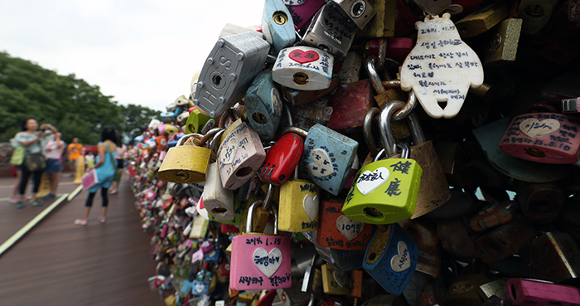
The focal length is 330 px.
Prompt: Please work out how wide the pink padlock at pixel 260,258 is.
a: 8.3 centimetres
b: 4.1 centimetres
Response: b: 4.1 centimetres

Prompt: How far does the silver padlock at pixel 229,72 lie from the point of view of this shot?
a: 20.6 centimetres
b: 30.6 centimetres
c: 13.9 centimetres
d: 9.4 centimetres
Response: a: 20.6 centimetres

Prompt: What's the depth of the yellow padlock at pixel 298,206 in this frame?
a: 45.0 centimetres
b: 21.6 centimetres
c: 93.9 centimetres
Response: b: 21.6 centimetres

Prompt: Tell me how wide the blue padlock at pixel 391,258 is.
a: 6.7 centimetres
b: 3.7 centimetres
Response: b: 3.7 centimetres

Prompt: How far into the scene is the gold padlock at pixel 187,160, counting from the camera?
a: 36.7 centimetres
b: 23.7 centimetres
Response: b: 23.7 centimetres

